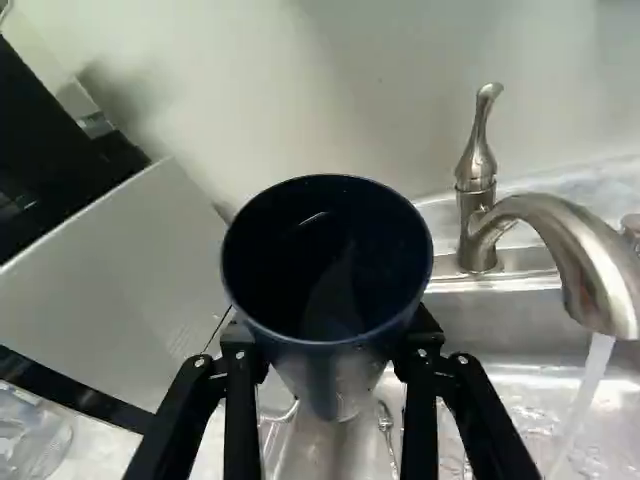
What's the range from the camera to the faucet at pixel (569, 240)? 0.163 meters.
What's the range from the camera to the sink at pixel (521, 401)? 0.412 meters.
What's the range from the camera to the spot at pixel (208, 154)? 0.502 meters.
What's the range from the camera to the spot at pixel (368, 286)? 0.154 meters.
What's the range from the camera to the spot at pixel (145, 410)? 0.353 meters.
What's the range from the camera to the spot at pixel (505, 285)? 0.363 meters.
